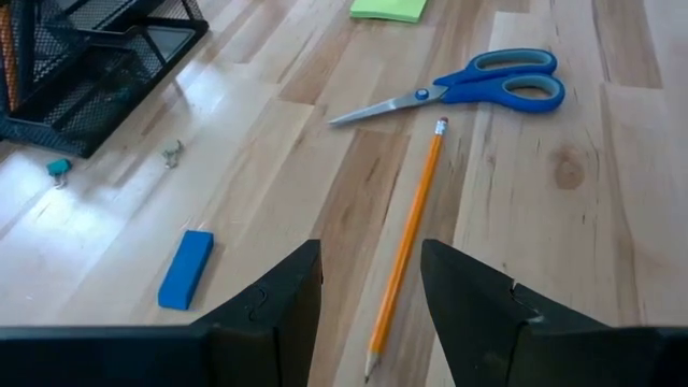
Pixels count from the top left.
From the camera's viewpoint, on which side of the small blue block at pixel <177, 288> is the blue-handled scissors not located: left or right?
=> Left.
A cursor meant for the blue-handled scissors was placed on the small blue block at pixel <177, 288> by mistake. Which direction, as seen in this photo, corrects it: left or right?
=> Right.
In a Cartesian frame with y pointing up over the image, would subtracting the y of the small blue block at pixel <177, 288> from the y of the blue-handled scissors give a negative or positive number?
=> Positive.
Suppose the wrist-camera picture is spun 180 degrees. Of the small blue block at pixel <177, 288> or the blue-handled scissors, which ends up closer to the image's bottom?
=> The blue-handled scissors.
